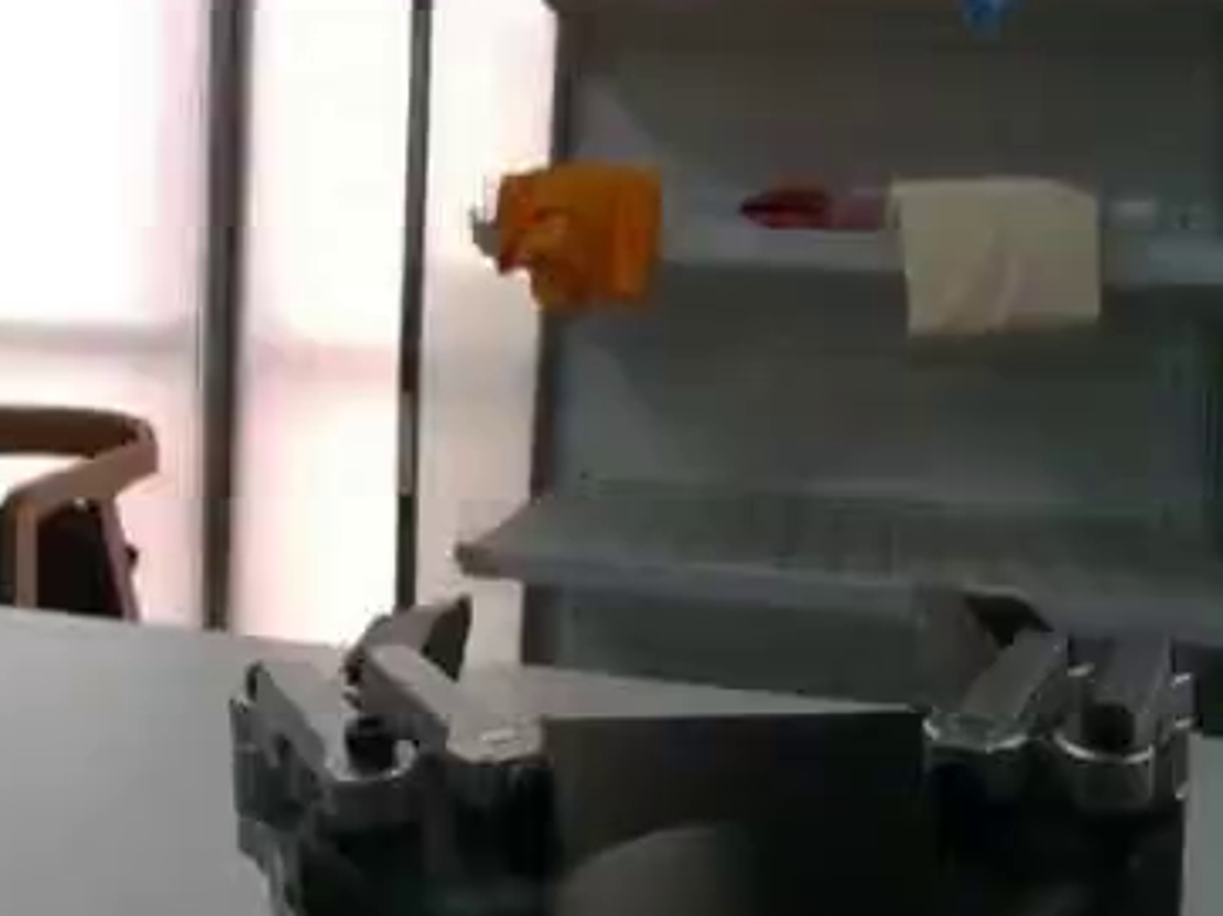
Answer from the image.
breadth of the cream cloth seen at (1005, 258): 19 cm
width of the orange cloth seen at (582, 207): 18 cm
